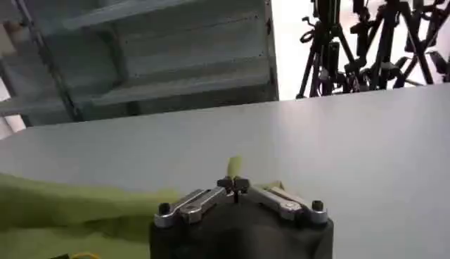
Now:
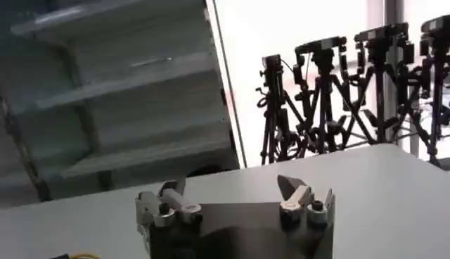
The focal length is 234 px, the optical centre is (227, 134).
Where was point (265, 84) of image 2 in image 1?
[315, 13]
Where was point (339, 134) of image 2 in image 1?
[394, 78]
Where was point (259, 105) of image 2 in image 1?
[302, 40]
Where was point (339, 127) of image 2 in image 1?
[396, 70]
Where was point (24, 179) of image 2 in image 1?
[60, 106]
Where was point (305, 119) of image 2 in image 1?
[357, 58]
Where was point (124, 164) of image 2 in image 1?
[154, 96]
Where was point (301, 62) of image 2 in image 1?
out of view
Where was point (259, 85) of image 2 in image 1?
[307, 15]
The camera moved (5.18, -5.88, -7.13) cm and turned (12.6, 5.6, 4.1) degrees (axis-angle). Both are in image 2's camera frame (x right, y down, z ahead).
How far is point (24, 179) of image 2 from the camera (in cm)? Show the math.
Same point in image 1: (60, 106)
Lens distortion: small
Corrected for the turn = (60, 106) rotated by (-12.6, -5.6, -4.1) degrees = (22, 171)
Parallax in y = 171 - 179 = -8 px, too small to triangulate
Depth by eye ≈ 122.9 cm
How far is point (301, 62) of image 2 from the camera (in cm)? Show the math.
Same point in image 1: out of view, so can't triangulate
Depth by eye ≈ 111.1 cm
